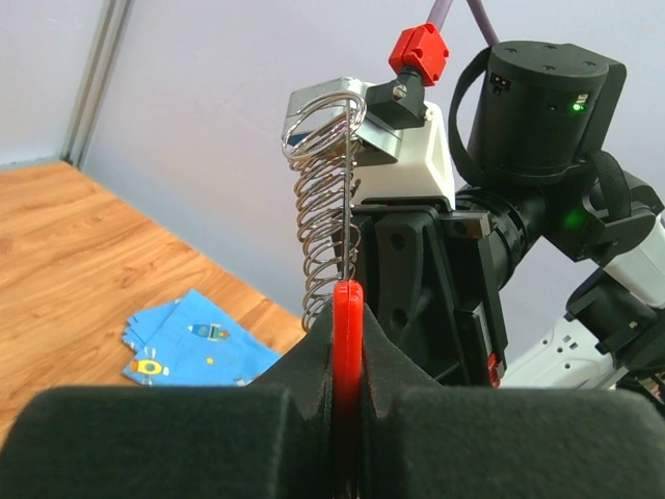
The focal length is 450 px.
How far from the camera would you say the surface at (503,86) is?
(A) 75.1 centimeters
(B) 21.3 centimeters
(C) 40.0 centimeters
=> B
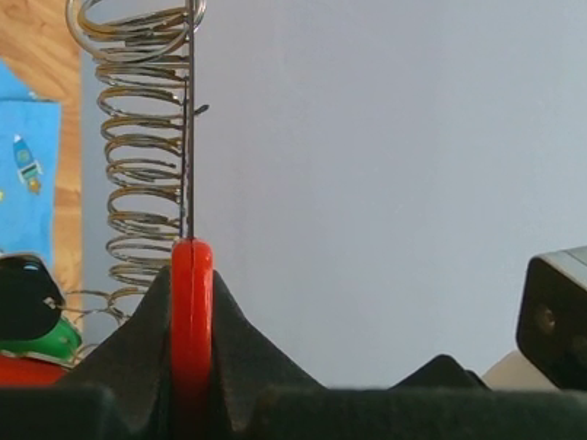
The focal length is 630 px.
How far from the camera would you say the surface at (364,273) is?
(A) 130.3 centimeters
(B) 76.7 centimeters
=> B
